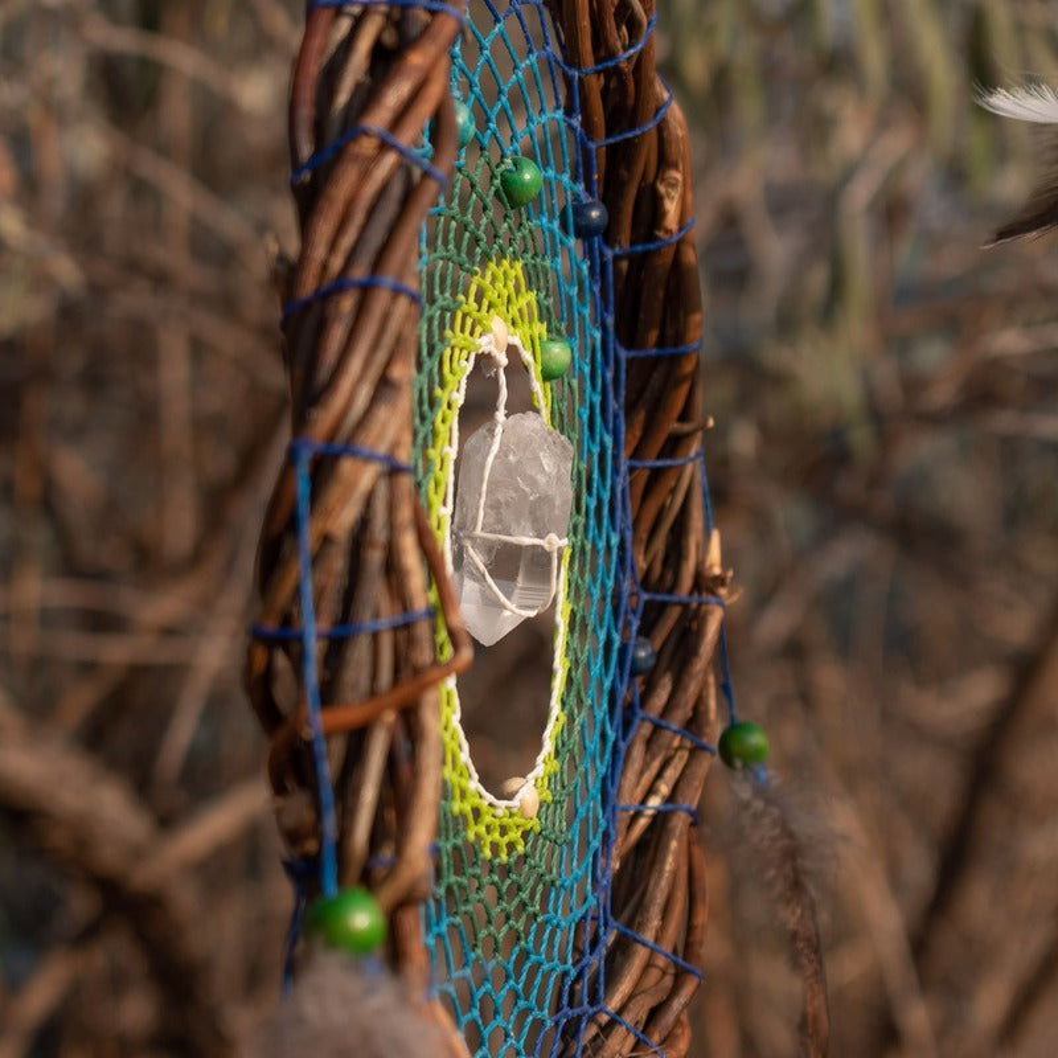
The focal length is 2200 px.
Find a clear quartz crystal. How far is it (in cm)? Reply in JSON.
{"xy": [511, 515], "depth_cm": 44.0}
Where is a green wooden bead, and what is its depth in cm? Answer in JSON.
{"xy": [348, 921], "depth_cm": 32.5}
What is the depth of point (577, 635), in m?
0.48
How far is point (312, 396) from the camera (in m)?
0.34
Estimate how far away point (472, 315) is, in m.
0.43
